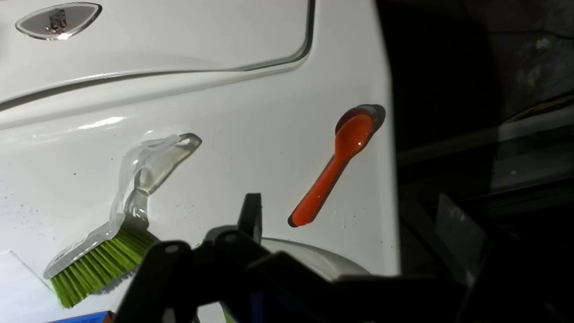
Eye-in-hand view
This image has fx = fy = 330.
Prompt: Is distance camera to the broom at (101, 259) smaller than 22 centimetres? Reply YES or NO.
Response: NO

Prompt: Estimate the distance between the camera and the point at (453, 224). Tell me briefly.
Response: About 14.5 centimetres.

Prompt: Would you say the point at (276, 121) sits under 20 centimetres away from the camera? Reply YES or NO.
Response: NO

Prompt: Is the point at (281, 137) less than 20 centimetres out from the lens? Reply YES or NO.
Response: NO

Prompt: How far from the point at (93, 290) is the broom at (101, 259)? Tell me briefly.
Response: ~4.3 centimetres

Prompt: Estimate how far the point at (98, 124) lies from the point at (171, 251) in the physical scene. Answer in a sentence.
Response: It's about 31.4 centimetres.

